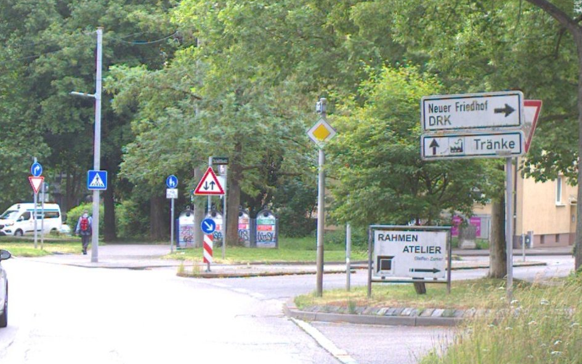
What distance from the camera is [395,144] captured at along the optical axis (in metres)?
36.0

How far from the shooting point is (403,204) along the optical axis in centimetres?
3534

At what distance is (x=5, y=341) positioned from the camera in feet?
86.5

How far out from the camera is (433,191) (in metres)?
36.1

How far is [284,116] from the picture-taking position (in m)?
73.8

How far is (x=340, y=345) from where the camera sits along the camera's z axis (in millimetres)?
26070

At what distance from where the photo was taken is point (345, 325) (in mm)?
30227

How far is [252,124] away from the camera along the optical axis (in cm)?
7197
